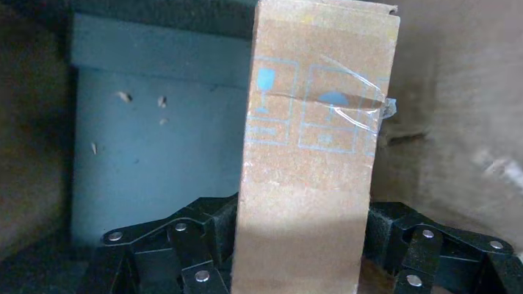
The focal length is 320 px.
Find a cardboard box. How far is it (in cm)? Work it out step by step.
Position in the image: (309, 179)
Opposite edges: (243, 156), (371, 168)
Size in pixels = sqrt((371 - 243)**2 + (168 - 156)**2) = 129 px
Real size ~ 5.0 cm
Distance from the camera = focal length * real size / size in pixels = 320 * 5.0 / 129 = 12.4 cm
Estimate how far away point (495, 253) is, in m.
0.100
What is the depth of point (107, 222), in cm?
32.6
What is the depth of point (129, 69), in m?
0.294
